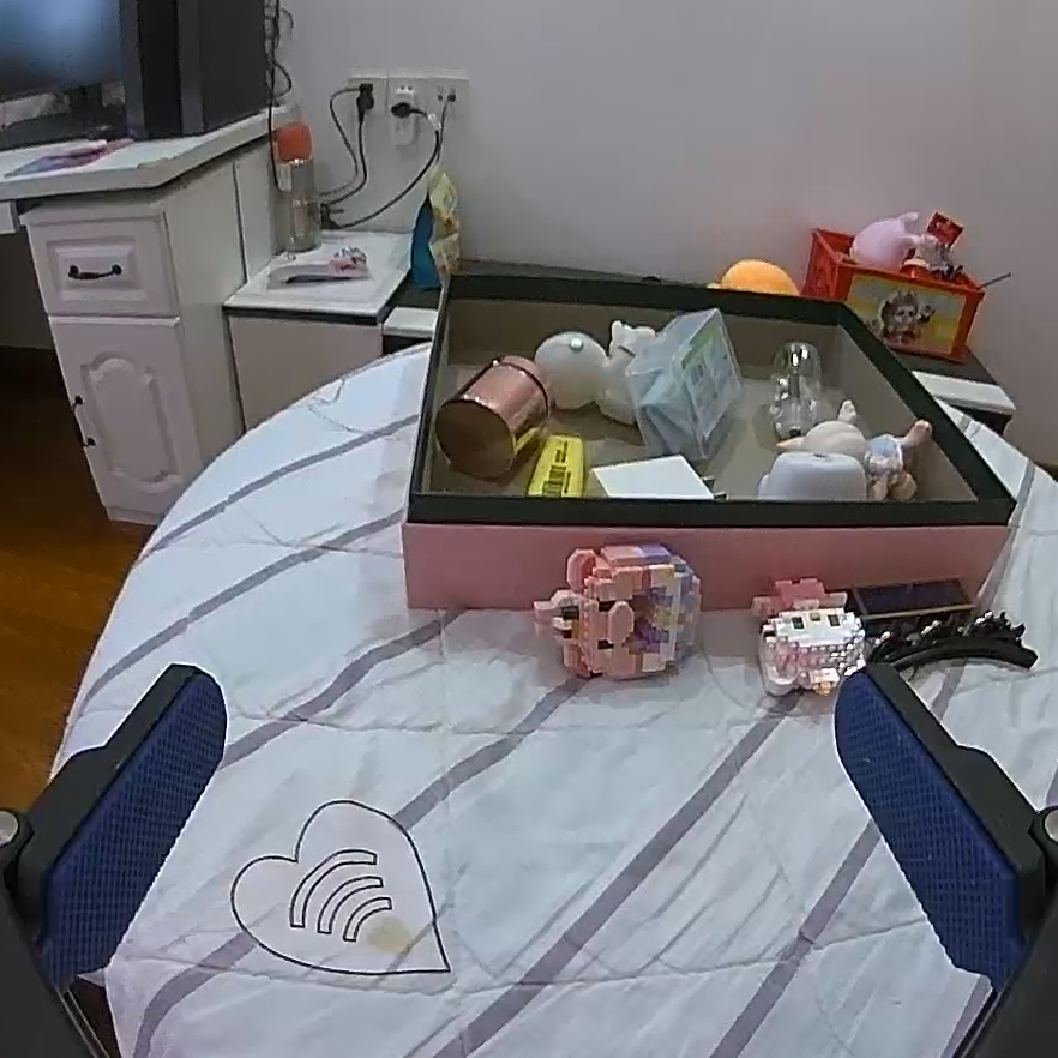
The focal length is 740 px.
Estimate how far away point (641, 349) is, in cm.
39.9
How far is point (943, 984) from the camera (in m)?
0.163
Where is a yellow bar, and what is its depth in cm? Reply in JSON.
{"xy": [555, 466], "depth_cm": 36.3}
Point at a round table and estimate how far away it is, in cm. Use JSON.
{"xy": [541, 867], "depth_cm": 20.7}
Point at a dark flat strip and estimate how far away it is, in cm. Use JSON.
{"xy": [913, 597], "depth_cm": 30.2}
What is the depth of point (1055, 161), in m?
1.215
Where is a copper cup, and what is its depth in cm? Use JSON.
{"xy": [496, 422], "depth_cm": 35.1}
